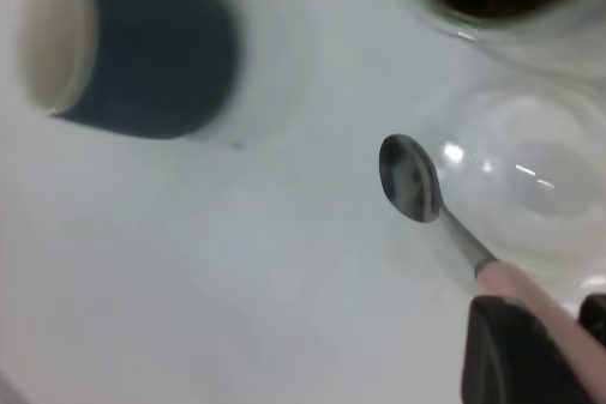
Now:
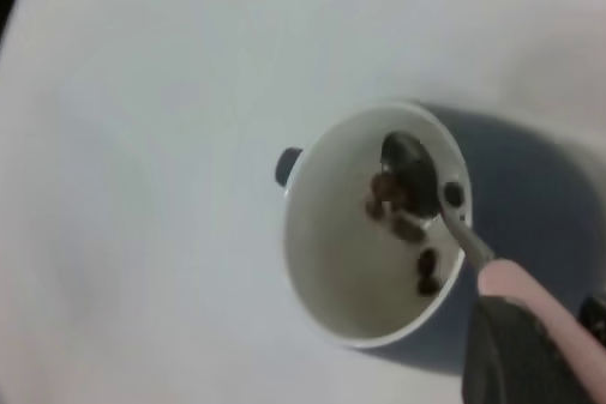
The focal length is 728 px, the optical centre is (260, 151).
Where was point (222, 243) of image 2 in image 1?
[49, 140]
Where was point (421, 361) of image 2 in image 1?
[108, 117]
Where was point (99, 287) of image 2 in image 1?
out of view
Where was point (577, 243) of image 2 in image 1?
[199, 27]
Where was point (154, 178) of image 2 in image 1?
[0, 114]
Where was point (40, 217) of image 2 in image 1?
out of view
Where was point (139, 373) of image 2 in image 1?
[13, 261]
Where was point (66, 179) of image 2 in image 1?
out of view
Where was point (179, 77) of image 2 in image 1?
[3, 30]
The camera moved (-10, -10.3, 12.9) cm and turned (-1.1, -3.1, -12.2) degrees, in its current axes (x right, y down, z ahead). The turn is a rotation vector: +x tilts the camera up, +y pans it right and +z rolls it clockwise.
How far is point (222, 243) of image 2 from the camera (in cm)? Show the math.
Match in image 1: (49, 140)
Lens distortion: small
With the camera's turn undone = (49, 140) rotated by (1.1, 3.1, 12.2) degrees = (99, 87)
Shift in y = 87 - 243 = -156 px
Pixels from centre = 87 - 151 = -64 px
Depth = (focal length × move down - pixels from centre × move ahead) / shift = (728 × (-10.3) - (-64) × 12.9) / (-156) = (-7498.4 - (-825.6)) / (-156) = -6672.8 / (-156) = 42.8 cm
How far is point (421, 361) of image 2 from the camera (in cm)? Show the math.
Match in image 1: (108, 117)
Lens distortion: small
With the camera's turn undone = (108, 117) rotated by (1.1, 3.1, 12.2) degrees = (160, 76)
Shift in y = 76 - 361 = -285 px
Pixels from centre = 76 - 151 = -75 px
Depth = (focal length × move down - pixels from centre × move ahead) / shift = (728 × (-10.3) - (-75) × 12.9) / (-285) = (-7498.4 - (-967.5)) / (-285) = -6530.9 / (-285) = 22.9 cm
